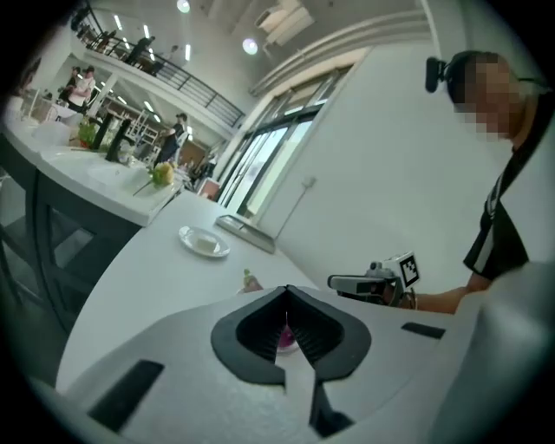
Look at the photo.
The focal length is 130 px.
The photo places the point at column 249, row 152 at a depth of 3.1 metres.
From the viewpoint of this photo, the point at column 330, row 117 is 1.1 metres away.
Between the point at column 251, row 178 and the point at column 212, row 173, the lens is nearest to the point at column 251, row 178.
